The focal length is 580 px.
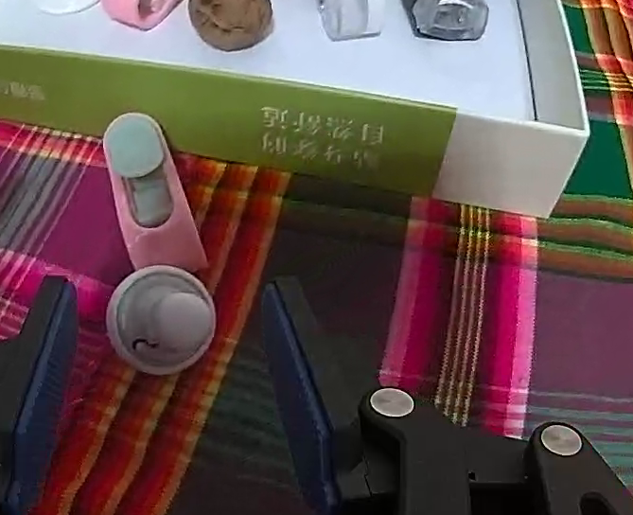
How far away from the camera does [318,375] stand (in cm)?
9.1

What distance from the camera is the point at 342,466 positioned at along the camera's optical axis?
0.258ft

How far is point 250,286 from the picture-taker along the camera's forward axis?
152 mm

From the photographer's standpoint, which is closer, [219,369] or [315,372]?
[315,372]

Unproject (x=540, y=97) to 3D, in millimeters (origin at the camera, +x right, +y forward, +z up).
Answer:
(78, 181, 49)

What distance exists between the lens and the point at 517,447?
3.26 inches

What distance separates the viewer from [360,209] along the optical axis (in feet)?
0.541

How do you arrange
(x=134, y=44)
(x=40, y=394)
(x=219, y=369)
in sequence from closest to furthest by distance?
1. (x=40, y=394)
2. (x=219, y=369)
3. (x=134, y=44)

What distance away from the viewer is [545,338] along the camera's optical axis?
14.7 centimetres

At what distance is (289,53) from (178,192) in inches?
3.37

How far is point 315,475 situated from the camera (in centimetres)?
8.1

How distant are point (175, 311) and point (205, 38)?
122 millimetres

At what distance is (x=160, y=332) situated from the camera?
4.46 inches

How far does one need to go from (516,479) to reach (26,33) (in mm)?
232

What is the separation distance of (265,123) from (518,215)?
79mm

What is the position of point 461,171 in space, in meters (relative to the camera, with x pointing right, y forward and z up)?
(0.040, 0.155, 0.022)

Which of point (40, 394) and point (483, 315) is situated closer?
point (40, 394)

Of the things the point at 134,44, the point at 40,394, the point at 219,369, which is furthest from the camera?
the point at 134,44

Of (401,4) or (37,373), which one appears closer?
(37,373)

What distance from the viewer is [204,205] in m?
0.165

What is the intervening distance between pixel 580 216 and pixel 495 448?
0.106 meters

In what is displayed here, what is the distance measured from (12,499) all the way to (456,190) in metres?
0.134

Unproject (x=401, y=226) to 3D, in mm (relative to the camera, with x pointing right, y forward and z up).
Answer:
(24, 162, 8)
